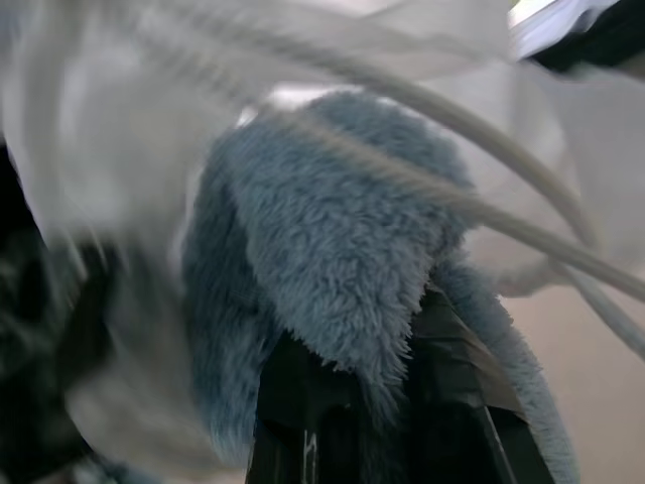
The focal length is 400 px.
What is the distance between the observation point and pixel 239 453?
81 millimetres

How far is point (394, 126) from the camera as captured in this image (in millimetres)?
64

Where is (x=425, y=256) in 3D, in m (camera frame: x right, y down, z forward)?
(0.016, 0.002, 0.060)

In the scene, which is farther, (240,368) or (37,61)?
(37,61)

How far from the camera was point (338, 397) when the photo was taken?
5.5 centimetres

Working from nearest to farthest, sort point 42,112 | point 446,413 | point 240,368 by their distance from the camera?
point 446,413 → point 240,368 → point 42,112

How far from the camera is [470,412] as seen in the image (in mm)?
54

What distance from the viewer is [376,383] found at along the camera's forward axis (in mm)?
58

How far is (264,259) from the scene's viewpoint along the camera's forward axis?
0.213 ft

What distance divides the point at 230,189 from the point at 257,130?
0.012 meters

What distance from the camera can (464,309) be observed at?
8.1 cm

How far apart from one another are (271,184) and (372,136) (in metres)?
0.018

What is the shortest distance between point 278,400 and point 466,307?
0.045 metres

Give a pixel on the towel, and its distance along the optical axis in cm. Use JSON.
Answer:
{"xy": [333, 252], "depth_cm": 5.7}

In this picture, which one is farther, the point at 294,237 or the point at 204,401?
the point at 204,401

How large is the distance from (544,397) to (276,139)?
0.272 ft

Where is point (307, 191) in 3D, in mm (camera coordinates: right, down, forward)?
(-1, -8, 60)

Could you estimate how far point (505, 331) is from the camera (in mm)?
88
